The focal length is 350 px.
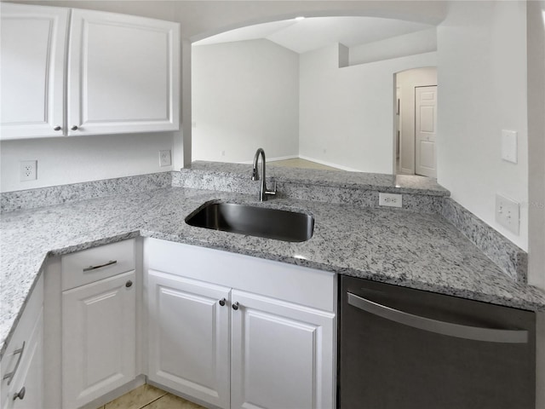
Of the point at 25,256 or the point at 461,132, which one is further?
the point at 461,132

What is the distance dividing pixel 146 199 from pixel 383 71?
620 centimetres

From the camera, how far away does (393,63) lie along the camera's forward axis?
21.7 ft

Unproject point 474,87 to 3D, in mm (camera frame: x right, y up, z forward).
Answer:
(794, 460, 1377)

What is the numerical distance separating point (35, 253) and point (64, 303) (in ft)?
0.81

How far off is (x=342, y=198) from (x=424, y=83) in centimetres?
664

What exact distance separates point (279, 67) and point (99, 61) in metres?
8.08

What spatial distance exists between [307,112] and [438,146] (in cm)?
811

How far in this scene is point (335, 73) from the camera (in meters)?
8.26

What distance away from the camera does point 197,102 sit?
26.4 feet

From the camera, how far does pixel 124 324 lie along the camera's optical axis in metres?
1.58

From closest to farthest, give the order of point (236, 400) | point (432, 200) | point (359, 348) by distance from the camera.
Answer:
point (359, 348) < point (236, 400) < point (432, 200)

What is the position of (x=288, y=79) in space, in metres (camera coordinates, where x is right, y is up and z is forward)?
(0.43, 3.39, 9.52)

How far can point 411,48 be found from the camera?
22.5ft

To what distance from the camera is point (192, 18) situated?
7.38 feet

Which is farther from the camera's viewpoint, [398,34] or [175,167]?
[398,34]

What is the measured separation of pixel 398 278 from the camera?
1.10m

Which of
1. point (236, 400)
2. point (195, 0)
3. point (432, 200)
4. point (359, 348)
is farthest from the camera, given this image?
point (195, 0)

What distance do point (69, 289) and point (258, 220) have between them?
0.98 meters

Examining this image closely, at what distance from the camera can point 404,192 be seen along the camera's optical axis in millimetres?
1862

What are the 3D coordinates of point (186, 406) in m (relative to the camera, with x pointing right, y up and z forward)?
(-0.41, -0.95, 1.65)

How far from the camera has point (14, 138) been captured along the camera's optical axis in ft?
5.13

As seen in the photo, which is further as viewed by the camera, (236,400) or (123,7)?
(123,7)
